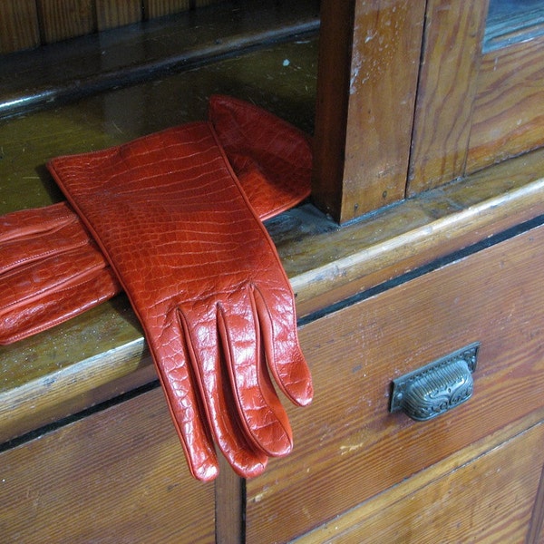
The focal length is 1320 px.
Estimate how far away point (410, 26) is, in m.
0.890
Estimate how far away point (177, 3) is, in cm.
127.7
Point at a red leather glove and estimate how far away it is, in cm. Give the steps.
Location: (199, 288)
Opposite edges: (136, 141), (264, 468)
Size in pixels = √((264 - 136)² + (468 - 141)²) = 351 px
True size ≈ 23.4 cm
Depth = focal length × true size / size in pixels = 1320 × 23.4 / 351 = 88.0 cm
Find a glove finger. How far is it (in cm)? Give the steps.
Location: (252, 376)
Opposite edges: (230, 295), (274, 456)
Size in pixels = √((274 - 230)² + (456 - 295)²) = 167 px
True size ≈ 11.1 cm
Depth = focal length × true size / size in pixels = 1320 × 11.1 / 167 = 87.7 cm
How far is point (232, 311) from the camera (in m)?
0.869
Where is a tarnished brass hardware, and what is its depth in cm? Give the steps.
Location: (436, 385)
Opposite edges: (390, 411), (479, 346)
Size in pixels = √((479 - 390)² + (411 - 346)²) = 110 px
True size ≈ 8.7 cm
Depth = focal length × true size / size in pixels = 1320 × 8.7 / 110 = 104.4 cm
